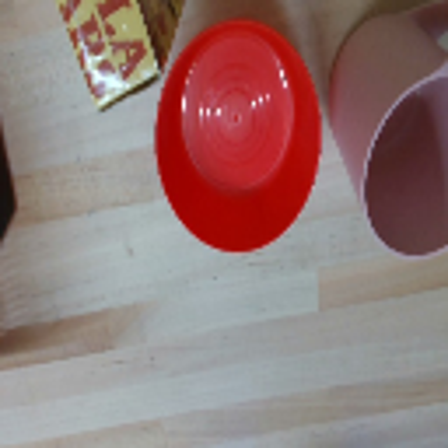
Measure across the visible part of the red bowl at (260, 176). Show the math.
Actual size ≈ 12.0 cm
Opposite edges: (155, 136), (320, 136)
Apparent size = 320 - 155 = 165 px
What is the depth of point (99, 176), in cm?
35.3
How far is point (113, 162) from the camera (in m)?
0.35
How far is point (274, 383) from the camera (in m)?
0.43
